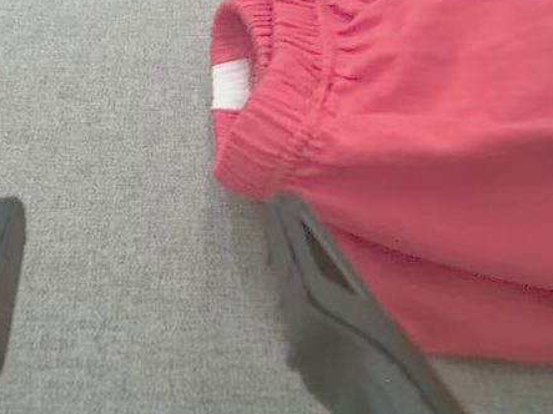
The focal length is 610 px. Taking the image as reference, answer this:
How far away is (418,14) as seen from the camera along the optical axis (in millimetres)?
167

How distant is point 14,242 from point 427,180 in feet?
0.295

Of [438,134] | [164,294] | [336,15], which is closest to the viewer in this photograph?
[438,134]

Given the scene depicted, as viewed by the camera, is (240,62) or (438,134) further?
(240,62)

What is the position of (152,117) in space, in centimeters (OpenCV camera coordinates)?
(-4.2, -3.1, 20.5)

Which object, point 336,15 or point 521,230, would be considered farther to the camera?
point 336,15

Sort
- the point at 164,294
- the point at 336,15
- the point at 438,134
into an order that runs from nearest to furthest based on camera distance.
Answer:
the point at 438,134 → the point at 164,294 → the point at 336,15

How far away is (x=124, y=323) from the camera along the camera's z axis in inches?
6.11

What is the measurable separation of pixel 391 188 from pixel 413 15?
0.175 feet

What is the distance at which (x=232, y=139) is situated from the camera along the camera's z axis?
0.145m

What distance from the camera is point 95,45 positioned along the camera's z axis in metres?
0.228

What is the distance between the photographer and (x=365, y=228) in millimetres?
147

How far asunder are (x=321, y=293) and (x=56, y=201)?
11.5 centimetres

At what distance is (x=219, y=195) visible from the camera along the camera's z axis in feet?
0.611

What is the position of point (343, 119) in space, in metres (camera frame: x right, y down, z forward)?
(0.015, -0.020, 0.145)

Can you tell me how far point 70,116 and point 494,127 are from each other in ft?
0.423

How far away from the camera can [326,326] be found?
82 millimetres

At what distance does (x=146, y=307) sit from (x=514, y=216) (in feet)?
0.292

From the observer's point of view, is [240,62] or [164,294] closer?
[164,294]

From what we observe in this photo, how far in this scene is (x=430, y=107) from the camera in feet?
0.504

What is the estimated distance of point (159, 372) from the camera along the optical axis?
149 mm

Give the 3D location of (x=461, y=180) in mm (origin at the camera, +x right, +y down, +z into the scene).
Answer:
(39, -6, 143)

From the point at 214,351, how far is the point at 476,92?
88mm
